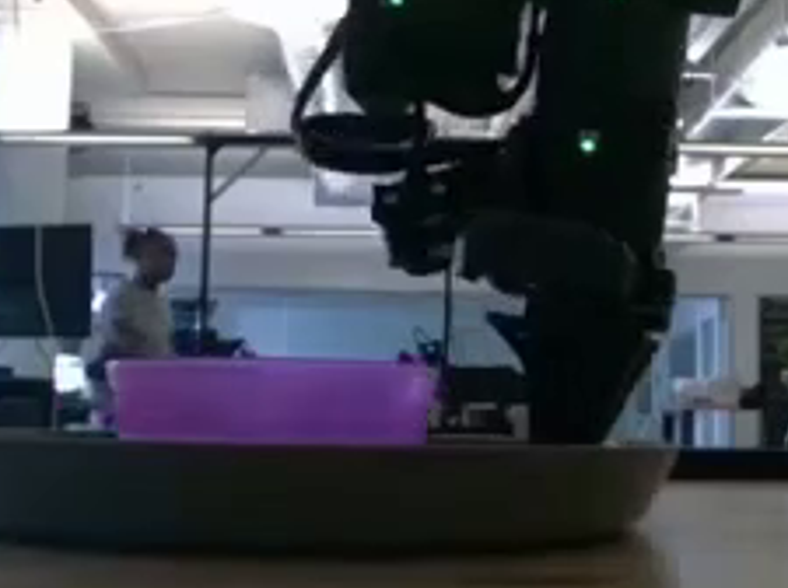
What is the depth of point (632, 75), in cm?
42.8
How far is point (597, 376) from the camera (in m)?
0.430
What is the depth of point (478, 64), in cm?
44.7
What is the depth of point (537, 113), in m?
0.444
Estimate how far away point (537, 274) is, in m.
0.364
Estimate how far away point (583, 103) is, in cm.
42.9
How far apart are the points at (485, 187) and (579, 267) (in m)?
0.092
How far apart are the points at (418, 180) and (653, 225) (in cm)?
9.1
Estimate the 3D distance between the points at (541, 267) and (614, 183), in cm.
7.9
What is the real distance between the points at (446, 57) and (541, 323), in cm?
11.3
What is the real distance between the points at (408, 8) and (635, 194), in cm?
11.4
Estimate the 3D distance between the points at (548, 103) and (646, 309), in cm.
13.4
